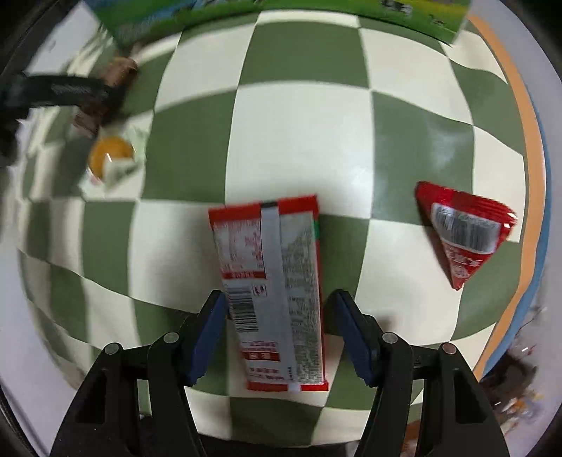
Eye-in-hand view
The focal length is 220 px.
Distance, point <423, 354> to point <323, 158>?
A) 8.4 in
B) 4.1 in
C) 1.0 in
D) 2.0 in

B

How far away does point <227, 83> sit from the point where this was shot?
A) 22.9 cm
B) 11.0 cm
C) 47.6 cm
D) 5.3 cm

B

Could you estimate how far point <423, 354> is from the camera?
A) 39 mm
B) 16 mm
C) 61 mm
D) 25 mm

C

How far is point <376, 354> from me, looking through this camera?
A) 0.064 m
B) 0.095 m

A

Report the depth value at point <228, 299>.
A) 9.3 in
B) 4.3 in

B

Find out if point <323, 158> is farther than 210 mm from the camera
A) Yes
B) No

B

